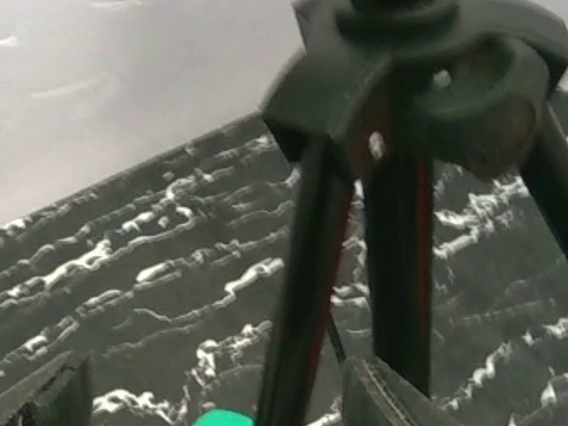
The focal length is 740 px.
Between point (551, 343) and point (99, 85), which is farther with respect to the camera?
point (99, 85)

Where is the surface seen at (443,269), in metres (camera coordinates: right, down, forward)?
(0.113, 0.041, 0.528)

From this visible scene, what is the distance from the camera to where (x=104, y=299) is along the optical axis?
1.792ft

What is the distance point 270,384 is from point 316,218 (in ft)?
0.141

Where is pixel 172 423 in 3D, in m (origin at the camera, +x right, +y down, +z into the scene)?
(-0.070, 0.131, 0.444)

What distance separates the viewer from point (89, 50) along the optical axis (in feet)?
2.143

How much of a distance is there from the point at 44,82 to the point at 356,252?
310 millimetres

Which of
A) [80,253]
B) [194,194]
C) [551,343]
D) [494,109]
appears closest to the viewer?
[494,109]

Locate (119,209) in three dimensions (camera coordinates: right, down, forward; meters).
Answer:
(-0.144, -0.002, 0.640)

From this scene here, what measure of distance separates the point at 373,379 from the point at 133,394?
37.4cm

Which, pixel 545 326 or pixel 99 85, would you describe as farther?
pixel 99 85

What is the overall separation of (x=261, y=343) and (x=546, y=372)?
180 millimetres

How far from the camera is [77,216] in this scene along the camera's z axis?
2.097 ft

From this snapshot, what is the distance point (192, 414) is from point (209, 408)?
1.1 centimetres

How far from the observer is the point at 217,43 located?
0.724m

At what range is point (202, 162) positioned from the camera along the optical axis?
68.4 centimetres

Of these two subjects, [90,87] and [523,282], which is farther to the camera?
[90,87]

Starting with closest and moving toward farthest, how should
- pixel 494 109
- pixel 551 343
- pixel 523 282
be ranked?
pixel 494 109 → pixel 551 343 → pixel 523 282

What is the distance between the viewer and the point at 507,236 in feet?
1.796

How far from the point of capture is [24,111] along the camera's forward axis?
641 mm

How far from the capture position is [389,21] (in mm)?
156

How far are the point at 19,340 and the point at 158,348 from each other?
109 millimetres

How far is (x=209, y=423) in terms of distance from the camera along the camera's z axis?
1.355 feet
